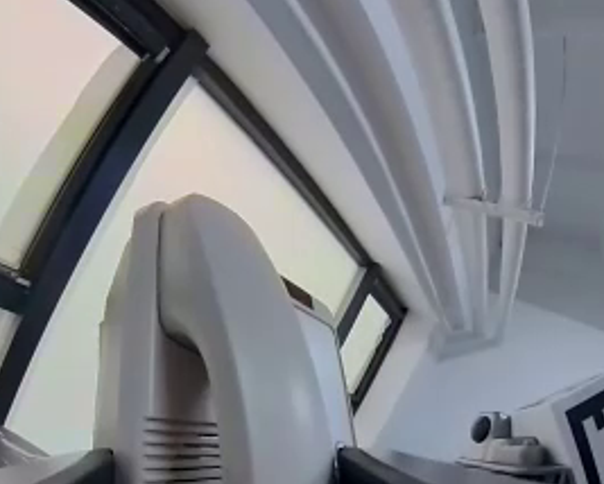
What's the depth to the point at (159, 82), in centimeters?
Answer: The camera is 85.8 cm from the point at (159, 82).
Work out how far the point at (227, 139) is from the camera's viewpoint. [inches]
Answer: It's roughly 47.5 in from the lens.
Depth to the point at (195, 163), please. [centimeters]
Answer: I'd say 112.6 cm.
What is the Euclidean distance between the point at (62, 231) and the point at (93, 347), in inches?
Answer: 17.0 in
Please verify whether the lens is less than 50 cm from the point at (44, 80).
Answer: No.
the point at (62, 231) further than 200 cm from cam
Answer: No.
